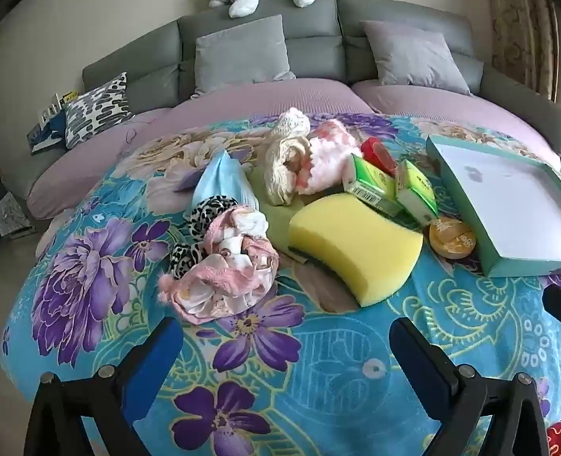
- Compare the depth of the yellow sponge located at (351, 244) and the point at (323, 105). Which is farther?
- The point at (323, 105)
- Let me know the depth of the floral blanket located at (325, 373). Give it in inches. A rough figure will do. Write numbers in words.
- Five inches
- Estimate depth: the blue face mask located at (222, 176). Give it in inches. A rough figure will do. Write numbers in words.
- Nine inches
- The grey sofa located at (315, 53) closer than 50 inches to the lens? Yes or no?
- Yes
